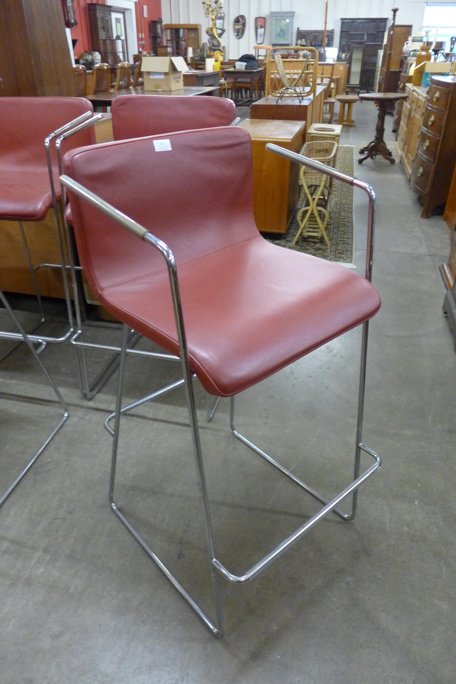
Width across the red vinyl bar stool at (x=211, y=288), please. Answer in a sentence.
=> The red vinyl bar stool at (x=211, y=288) measures 0.53 meters across.
How long would the red leather backrest at (x=162, y=200) be if I held it up to a ruler? Answer in a sentence.
=> The longest side of the red leather backrest at (x=162, y=200) is approximately 0.40 meters.
the depth at the red vinyl bar stool at (x=211, y=288)? Answer in a sentence.
=> Seen from the camera, the red vinyl bar stool at (x=211, y=288) lies at a depth of 1.27 meters.
I want to know how far the red leather backrest at (x=162, y=200) is from the camera. Answer in a sentence.
=> In camera coordinates, the red leather backrest at (x=162, y=200) has a depth of 1.32 meters.
Distance of the red vinyl bar stool at (x=211, y=288) relative to the red leather backrest at (x=162, y=200)? Reply in plain English.
=> Straight-line distance, the red leather backrest at (x=162, y=200) to the red vinyl bar stool at (x=211, y=288): 0.22 meters.
